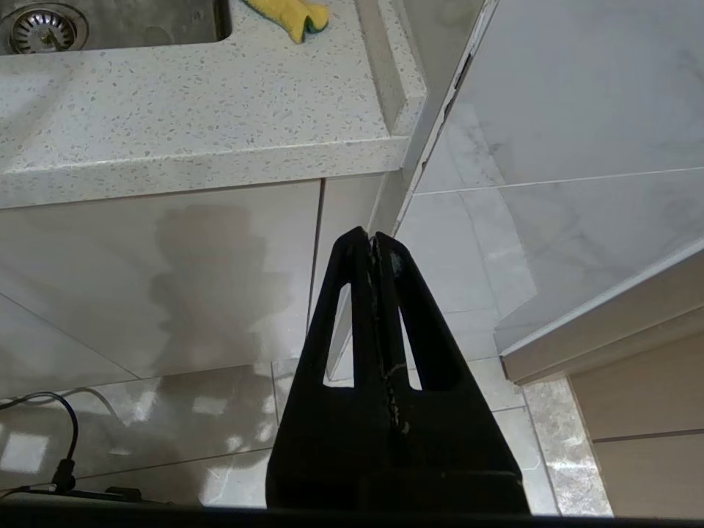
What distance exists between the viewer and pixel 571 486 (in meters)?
1.03

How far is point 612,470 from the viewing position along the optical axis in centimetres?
100.7

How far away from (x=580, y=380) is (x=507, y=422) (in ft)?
0.59

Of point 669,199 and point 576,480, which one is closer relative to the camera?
point 669,199

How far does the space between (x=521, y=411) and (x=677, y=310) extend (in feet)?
1.75

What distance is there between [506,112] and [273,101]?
0.15 meters

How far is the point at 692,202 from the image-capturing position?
443 mm

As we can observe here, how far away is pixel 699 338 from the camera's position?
2.432ft

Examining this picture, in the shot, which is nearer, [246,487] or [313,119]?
[313,119]

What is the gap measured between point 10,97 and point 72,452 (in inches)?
32.97

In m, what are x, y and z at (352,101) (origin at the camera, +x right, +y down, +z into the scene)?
(0.000, -0.110, 0.322)

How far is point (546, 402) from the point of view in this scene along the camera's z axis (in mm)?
1073

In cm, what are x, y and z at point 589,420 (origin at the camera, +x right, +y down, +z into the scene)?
(51.0, 33.8, 104.7)

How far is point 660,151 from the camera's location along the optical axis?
0.35 metres

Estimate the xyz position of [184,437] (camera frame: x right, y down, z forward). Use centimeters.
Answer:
(-34.1, 35.2, 94.2)

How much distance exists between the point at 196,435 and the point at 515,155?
0.86 m

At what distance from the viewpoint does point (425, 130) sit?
0.28 metres

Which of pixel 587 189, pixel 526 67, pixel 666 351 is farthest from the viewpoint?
pixel 666 351

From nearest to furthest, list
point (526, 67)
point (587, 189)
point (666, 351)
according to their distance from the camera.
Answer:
point (526, 67), point (587, 189), point (666, 351)

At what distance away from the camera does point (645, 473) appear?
3.003 feet

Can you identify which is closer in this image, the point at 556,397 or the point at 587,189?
the point at 587,189

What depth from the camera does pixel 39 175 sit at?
0.902 ft

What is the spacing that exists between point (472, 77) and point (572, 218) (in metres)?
0.24
